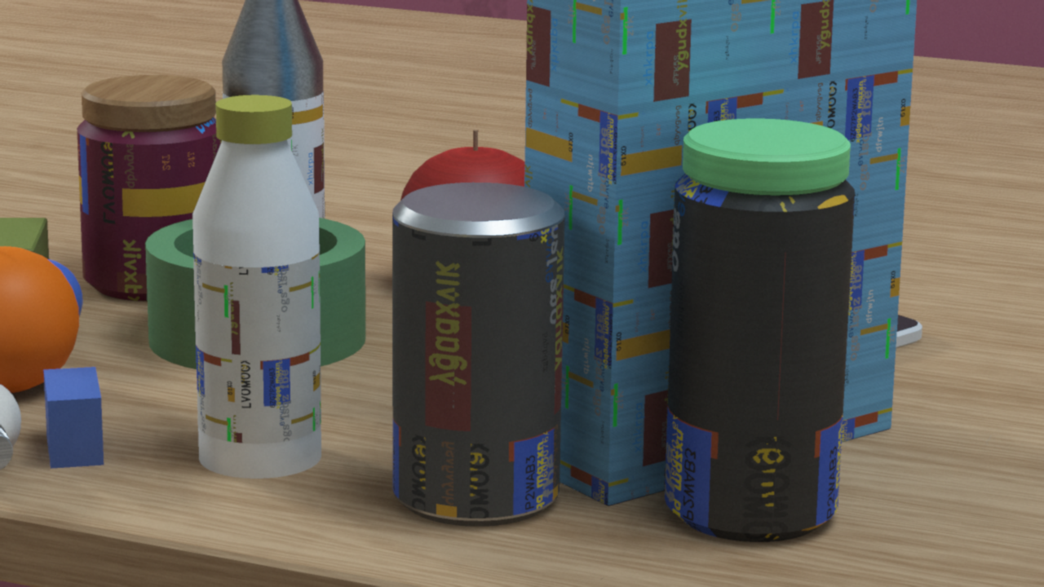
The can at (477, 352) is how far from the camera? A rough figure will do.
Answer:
About 37 in from the camera.
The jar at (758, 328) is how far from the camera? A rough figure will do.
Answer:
About 36 in from the camera.
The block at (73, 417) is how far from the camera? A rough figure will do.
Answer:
About 40 in from the camera.
